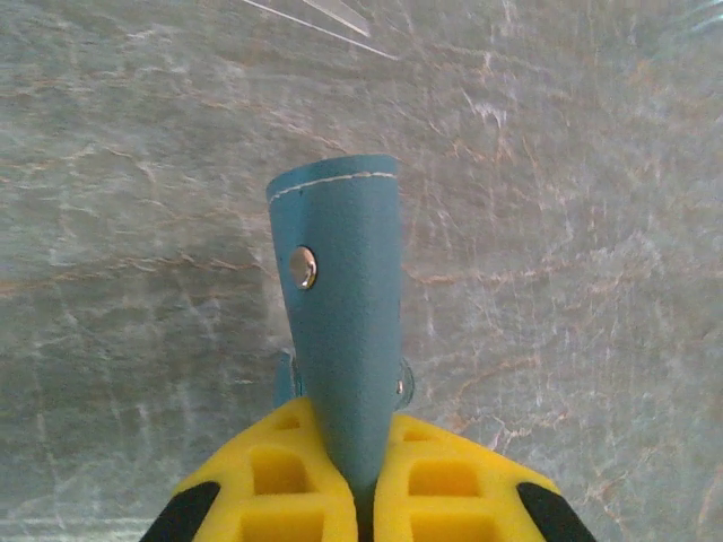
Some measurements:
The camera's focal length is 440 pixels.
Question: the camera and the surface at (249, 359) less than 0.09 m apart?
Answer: No.

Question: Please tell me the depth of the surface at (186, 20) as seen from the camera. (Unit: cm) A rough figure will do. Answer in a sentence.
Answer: The z-distance from the camera to the surface at (186, 20) is 16 cm.

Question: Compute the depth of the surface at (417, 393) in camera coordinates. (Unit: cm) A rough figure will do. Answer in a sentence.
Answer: The distance between the lens and the surface at (417, 393) is 20 cm.

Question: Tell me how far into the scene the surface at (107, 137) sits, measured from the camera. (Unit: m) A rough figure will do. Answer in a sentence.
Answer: From the lens, the surface at (107, 137) is about 0.14 m away.

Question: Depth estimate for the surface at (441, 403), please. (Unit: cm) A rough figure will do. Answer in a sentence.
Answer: The surface at (441, 403) has a depth from the camera of 21 cm.

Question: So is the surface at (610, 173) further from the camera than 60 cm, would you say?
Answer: No.

